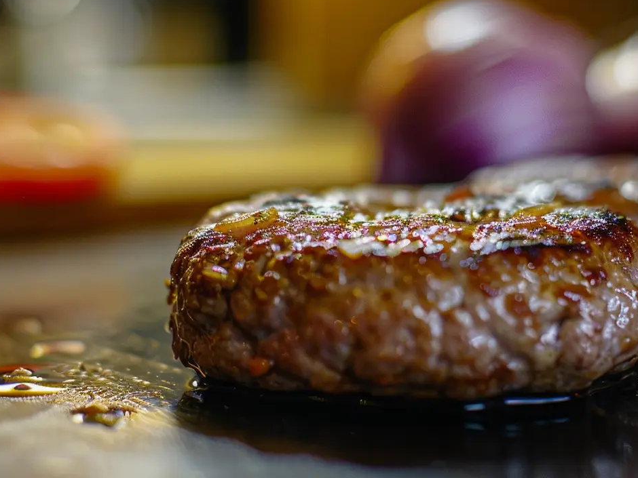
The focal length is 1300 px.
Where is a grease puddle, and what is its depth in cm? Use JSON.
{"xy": [0, 382], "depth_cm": 26.0}
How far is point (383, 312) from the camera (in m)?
0.233
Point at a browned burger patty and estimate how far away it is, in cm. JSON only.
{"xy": [413, 296], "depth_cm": 23.3}
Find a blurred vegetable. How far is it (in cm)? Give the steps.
Location: (478, 89)
Opposite edges: (363, 107), (584, 72)
Span in the image = √((584 − 363)² + (107 − 72)²) = 224 px
Physical span ≈ 8.0 cm
Distance = focal length × physical span / span in the image = 1300 × 8.0 / 224 = 46.4 cm
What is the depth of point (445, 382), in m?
0.233
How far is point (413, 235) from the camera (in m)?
0.242
